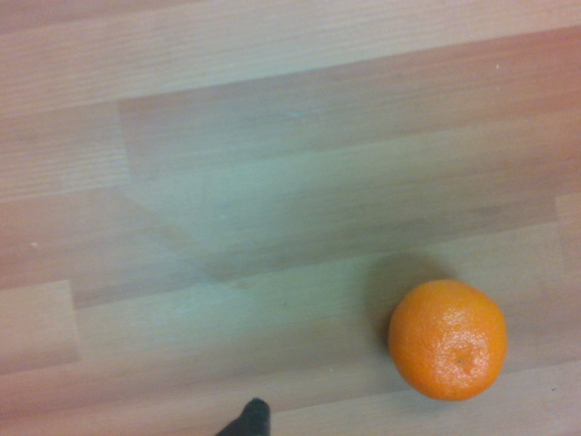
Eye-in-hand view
Operator: Planning a pinch grasp on the tangerine located at x=447, y=336: how wide is it?
Robot: 5.1 cm, roughly.
Operator: What is the distance between the camera and the tangerine located at x=447, y=336?
Robot: Approximately 23.8 cm.
